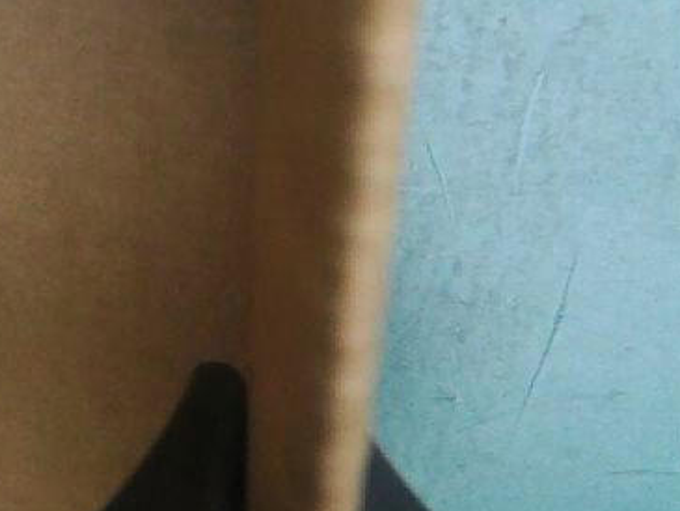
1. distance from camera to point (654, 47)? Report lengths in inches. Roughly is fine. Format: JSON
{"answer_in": 10}
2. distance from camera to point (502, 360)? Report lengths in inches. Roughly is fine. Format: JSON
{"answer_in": 10}
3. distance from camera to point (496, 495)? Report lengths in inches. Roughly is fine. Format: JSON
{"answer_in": 10}
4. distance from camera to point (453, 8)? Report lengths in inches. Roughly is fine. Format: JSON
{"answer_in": 10}
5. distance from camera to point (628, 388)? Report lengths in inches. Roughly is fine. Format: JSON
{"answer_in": 10}
